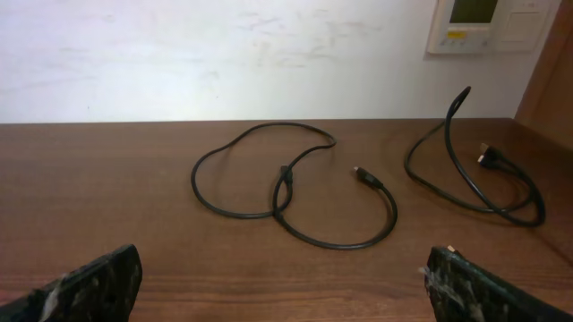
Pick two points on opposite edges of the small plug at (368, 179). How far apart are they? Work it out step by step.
Physical size: about 4.7 cm
Edge pixels: (354, 168), (379, 187)
Apparent size = sqrt((379 - 354)^2 + (187 - 168)^2) = 31 px
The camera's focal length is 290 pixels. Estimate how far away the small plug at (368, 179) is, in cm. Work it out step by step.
Depth = focal length * physical size / apparent size = 290 * 4.7 / 31 = 44.0 cm
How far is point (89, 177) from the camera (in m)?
0.431
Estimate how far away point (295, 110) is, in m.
0.615
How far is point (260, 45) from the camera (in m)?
0.544
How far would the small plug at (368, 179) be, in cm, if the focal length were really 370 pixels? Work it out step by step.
Depth = focal length * physical size / apparent size = 370 * 4.7 / 31 = 56.1 cm
